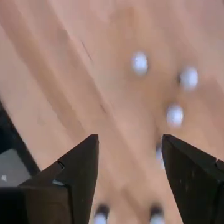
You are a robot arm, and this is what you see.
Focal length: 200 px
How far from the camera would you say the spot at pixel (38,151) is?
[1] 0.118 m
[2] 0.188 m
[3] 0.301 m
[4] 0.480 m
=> [3]
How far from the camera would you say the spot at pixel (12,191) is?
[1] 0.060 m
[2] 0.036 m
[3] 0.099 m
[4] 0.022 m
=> [2]
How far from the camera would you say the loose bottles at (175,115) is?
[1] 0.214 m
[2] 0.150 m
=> [1]
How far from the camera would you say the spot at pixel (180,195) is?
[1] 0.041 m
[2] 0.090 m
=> [2]
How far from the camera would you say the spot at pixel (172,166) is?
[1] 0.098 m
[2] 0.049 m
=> [1]
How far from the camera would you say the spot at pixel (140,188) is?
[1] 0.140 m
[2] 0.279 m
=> [2]
